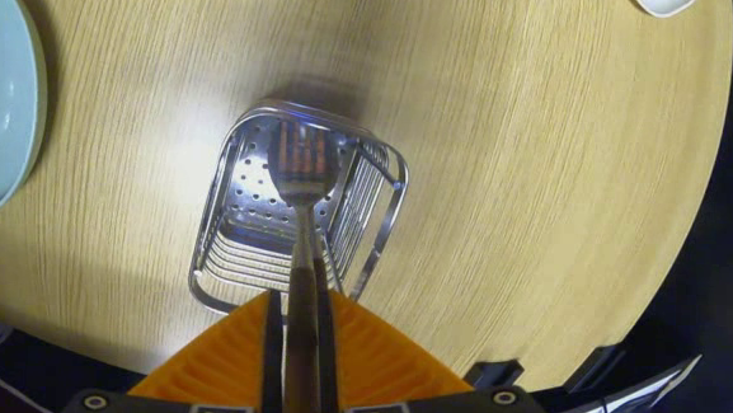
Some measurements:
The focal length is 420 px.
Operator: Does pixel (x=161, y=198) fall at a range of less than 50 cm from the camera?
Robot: yes
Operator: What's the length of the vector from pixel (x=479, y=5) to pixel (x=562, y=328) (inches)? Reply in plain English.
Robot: The distance separating pixel (x=479, y=5) and pixel (x=562, y=328) is roughly 13.2 in.
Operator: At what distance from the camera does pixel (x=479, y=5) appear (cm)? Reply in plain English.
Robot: Pixel (x=479, y=5) is at a depth of 23.7 cm.
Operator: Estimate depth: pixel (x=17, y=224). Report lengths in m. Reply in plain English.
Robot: The z-distance from the camera to pixel (x=17, y=224) is 0.234 m.
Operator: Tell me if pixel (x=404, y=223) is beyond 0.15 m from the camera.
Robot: yes
